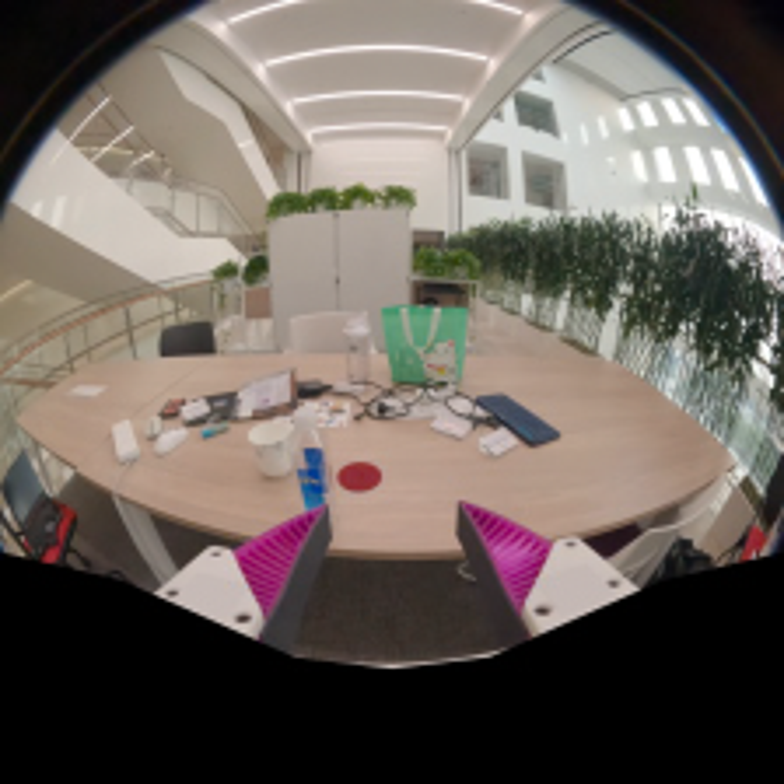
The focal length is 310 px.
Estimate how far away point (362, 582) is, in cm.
107.3
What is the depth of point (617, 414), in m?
0.832
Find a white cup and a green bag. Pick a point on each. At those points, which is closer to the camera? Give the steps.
White cup: pixel (274, 449), depth ≈ 55.0 cm
Green bag: pixel (428, 341), depth ≈ 96.8 cm
Compare the depths: 55.0 < 96.8
Closer to the camera: white cup
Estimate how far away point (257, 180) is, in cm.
509.9
